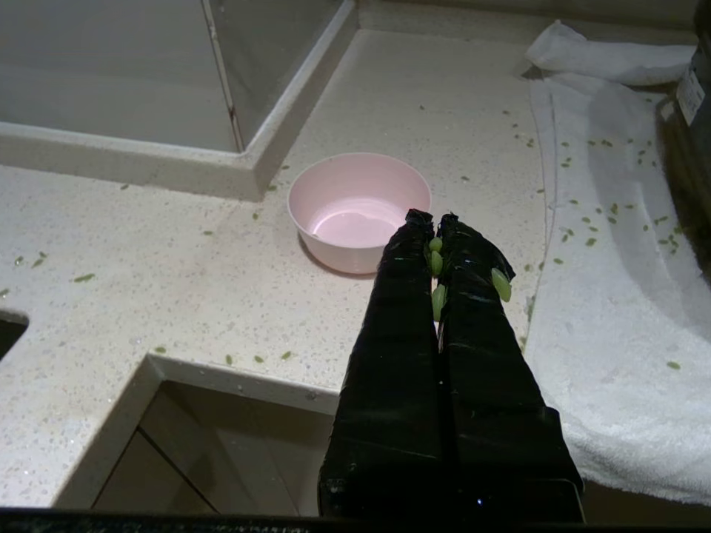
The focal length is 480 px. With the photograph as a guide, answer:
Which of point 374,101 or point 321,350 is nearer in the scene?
point 321,350

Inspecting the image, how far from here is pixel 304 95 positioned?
1.792ft

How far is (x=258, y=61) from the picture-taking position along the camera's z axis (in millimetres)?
449

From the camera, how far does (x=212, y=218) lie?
44.9cm

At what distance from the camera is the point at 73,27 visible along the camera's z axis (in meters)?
0.39

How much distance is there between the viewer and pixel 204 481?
0.53 metres

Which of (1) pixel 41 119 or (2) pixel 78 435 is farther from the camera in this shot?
(1) pixel 41 119

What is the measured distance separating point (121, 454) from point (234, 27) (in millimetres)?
346

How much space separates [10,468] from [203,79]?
0.31m

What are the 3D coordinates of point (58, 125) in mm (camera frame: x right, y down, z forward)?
(-279, -133, 467)

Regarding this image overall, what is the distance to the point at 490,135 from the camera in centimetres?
53.5

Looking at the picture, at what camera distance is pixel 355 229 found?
1.427ft

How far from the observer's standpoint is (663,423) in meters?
0.30

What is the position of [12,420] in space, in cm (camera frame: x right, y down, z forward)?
(-22.9, 10.3, 33.2)

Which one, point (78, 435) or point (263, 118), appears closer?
point (78, 435)

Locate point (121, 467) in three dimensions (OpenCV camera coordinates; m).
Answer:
(-0.178, 0.153, 0.373)

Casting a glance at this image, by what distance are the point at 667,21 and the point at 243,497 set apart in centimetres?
85.8

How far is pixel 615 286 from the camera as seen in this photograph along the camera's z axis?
38.3 centimetres

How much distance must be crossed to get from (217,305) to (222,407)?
9.6 centimetres

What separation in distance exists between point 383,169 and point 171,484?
36.1 centimetres

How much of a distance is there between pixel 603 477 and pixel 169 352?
311 mm
